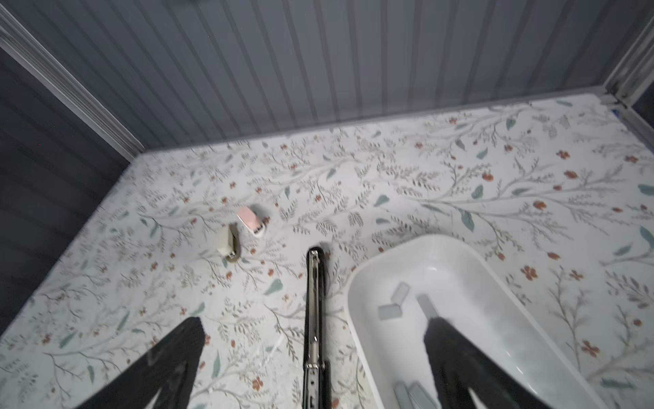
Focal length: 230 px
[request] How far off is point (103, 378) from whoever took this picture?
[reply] 34.8 cm or so.
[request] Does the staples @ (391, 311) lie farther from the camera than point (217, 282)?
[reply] No.
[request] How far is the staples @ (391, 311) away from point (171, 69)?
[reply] 64.8 cm or so.
